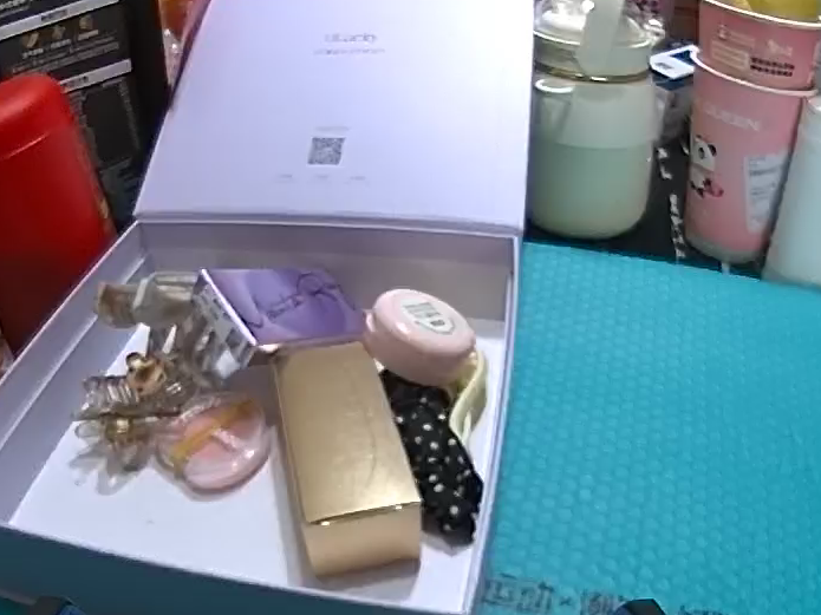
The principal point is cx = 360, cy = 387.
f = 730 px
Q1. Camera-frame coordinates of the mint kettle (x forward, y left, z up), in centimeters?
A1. [40.5, -14.8, 15.9]

